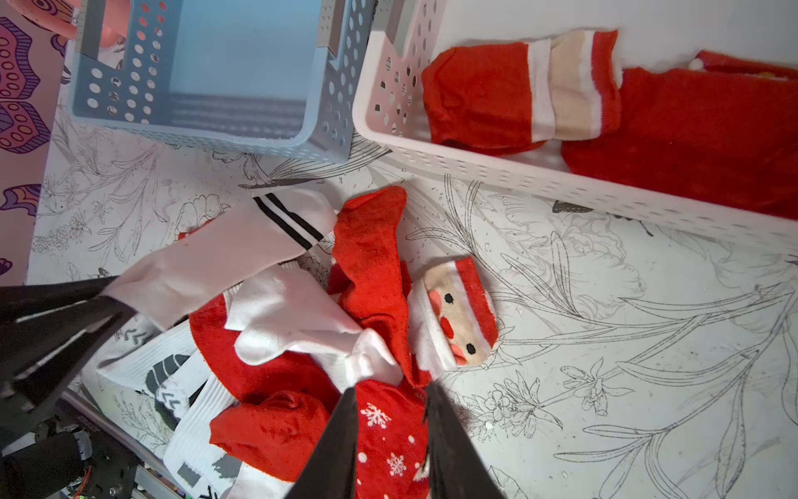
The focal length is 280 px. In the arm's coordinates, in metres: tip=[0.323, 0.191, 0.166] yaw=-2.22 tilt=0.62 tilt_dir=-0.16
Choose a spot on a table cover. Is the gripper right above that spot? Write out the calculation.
Table cover: at (604, 346)
Where the gripper would land: (445, 327)
Error right in the image ≈ 0.114 m
Error up in the image ≈ -0.011 m
Image right, in the arm's axes = (cos(yaw), sin(yaw)) = (cos(-2.22), sin(-2.22)) = (-0.605, -0.797)
Image up, in the arm's axes = (-sin(yaw), cos(yaw)) = (0.797, -0.605)
Move = error right · image right + error up · image up = 0.114 · (-0.605, -0.797) + (-0.011) · (0.797, -0.605) = (-0.078, -0.084) m
New position = tip + move = (0.323, 0.191) + (-0.078, -0.084) = (0.245, 0.107) m
Distance to move = √((-0.078)² + (-0.084)²) = 0.115 m
Lined up (within 0.02 m)? 0.115 ≥ 0.02, so no
